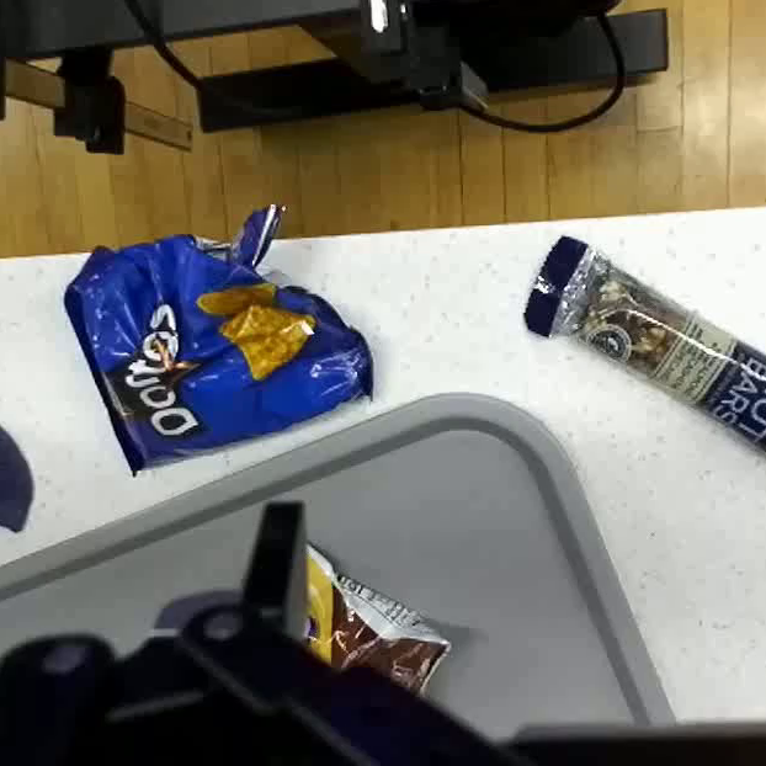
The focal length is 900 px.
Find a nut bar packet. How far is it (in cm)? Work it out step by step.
Position in the image: (696, 367)
Opposite edges: (681, 400), (721, 329)
Span in pixels = √((721 - 681)² + (400 - 329)²) = 81 px
Real span ≈ 3.5 cm
Distance = focal length · real span / span in pixels = 900 · 3.5 / 81 = 38.9 cm
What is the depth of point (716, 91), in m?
1.15
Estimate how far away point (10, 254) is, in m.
1.39
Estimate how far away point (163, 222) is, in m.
1.33
